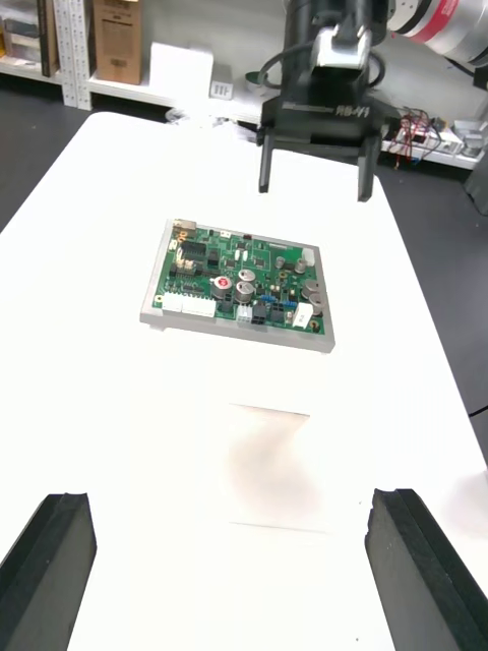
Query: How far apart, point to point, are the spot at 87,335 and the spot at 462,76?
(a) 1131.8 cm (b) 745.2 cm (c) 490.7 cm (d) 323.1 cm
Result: (d)
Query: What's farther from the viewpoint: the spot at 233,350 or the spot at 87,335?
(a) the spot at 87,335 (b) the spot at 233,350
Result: (a)
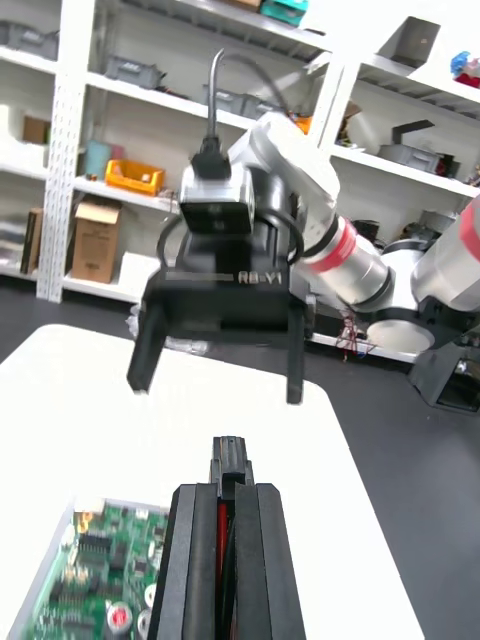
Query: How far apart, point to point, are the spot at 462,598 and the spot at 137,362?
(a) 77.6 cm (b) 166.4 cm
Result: (b)
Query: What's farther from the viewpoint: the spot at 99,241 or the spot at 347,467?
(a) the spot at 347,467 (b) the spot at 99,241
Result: (b)
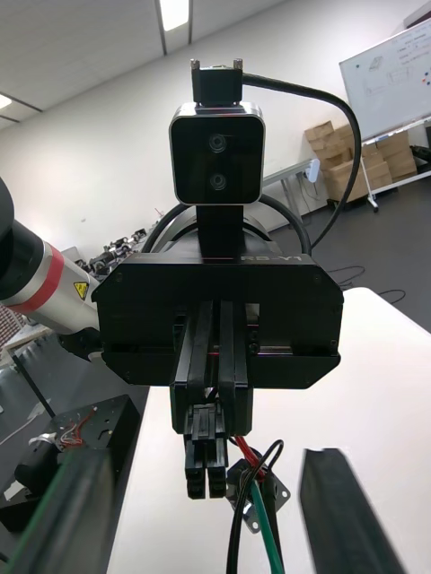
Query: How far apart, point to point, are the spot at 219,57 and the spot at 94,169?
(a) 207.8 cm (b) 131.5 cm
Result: (a)
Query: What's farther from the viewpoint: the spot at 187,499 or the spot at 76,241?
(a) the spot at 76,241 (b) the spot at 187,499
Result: (a)
